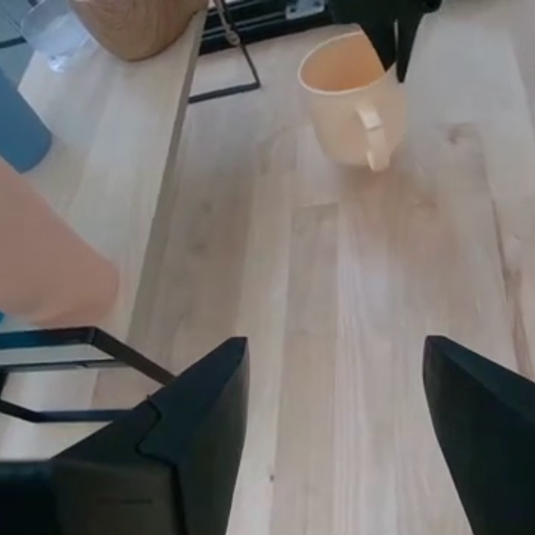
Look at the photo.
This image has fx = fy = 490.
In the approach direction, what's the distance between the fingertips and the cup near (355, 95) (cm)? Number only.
32.8
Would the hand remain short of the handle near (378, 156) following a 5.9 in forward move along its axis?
yes
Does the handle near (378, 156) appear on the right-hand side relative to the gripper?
yes
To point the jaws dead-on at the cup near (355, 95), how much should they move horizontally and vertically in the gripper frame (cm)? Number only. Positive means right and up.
[3.9, 5.8]
